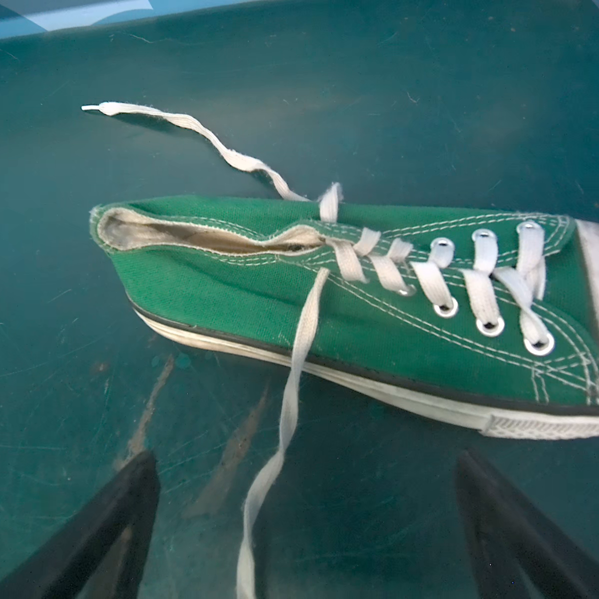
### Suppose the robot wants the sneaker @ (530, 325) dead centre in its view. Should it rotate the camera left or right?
right

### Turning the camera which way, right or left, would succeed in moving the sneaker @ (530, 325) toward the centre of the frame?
right

